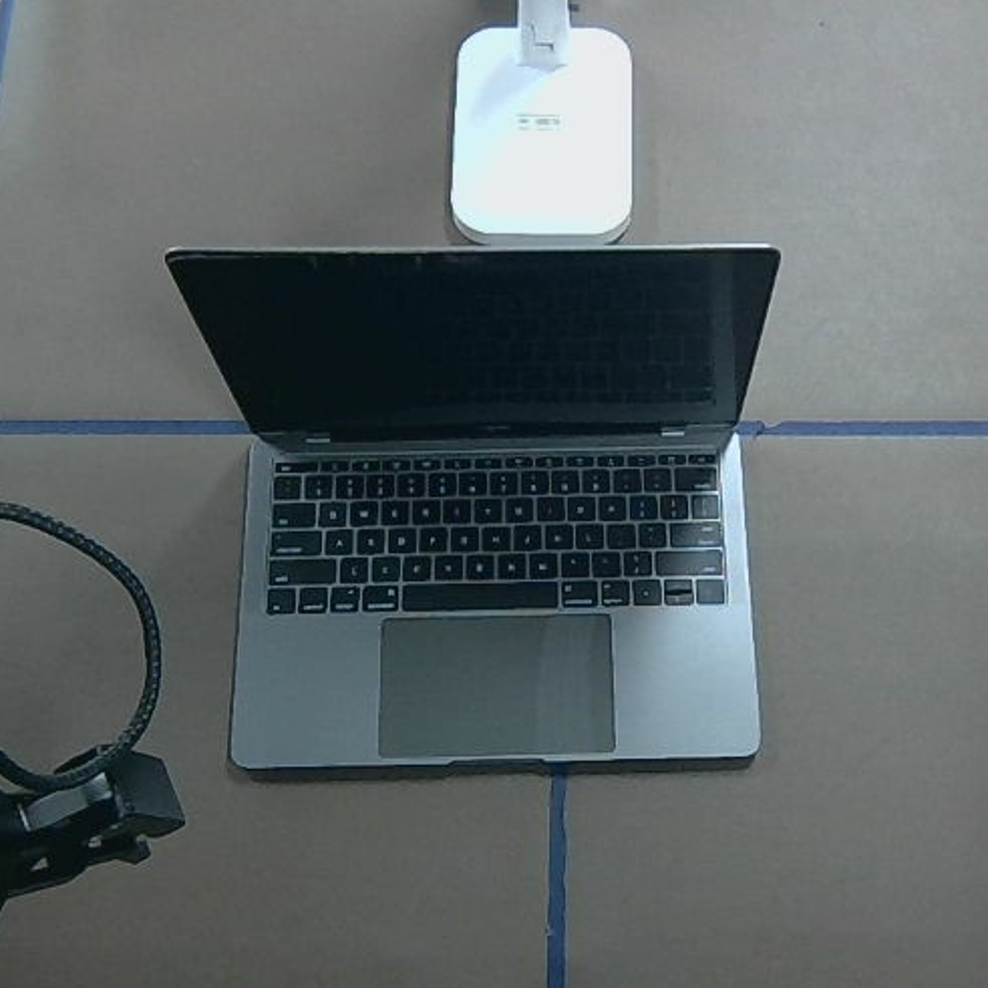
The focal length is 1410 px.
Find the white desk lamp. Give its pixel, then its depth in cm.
(542, 107), 96.0 cm
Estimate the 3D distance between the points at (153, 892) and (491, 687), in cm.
22.2
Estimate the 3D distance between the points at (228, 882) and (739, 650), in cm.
32.3
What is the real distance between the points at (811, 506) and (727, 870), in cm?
23.7
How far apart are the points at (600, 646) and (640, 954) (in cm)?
17.8
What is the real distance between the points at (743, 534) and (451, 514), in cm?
17.9
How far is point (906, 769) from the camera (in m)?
0.821
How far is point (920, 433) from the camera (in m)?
0.897
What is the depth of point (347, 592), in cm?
85.0
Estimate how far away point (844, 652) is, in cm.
85.0
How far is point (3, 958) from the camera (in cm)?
78.1
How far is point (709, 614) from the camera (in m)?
0.843
